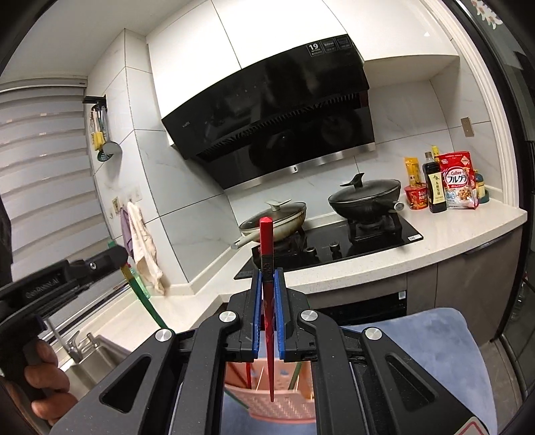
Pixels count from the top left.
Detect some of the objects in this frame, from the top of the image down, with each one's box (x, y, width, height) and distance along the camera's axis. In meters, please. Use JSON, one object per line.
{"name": "black range hood", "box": [163, 35, 211, 154], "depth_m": 0.722}
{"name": "metal ladle", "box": [99, 107, 23, 50], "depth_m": 0.671}
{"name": "dark soy sauce bottle", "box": [422, 152, 25, 61], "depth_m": 0.682}
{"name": "black wok", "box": [328, 173, 76, 52], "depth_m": 0.676}
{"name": "white towel", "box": [127, 202, 38, 92], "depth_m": 0.775}
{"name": "black gas stove", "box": [234, 213, 189, 66], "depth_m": 0.831}

